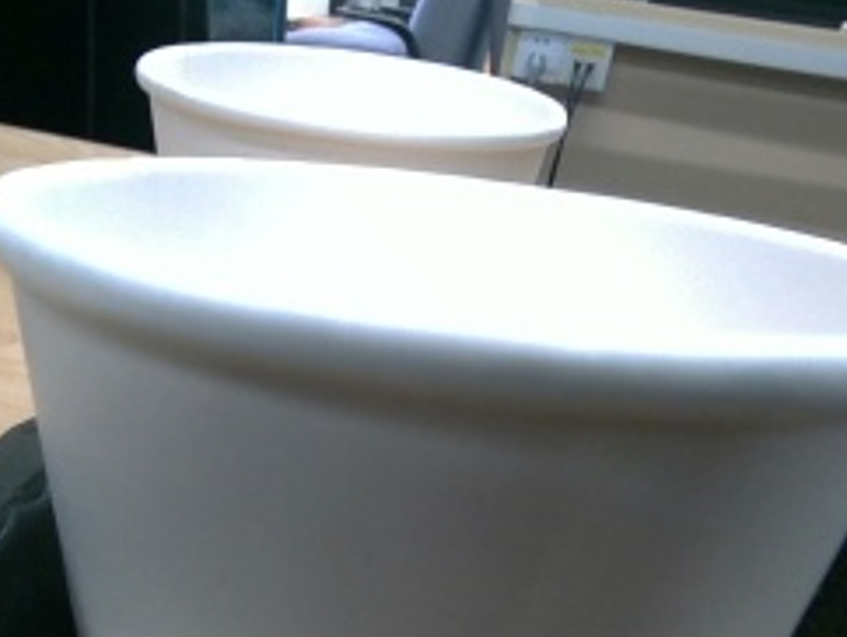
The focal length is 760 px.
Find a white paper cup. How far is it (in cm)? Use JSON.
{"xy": [404, 131], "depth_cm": 12.2}
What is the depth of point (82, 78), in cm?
138.9
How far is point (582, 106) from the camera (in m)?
1.424
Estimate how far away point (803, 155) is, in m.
1.346
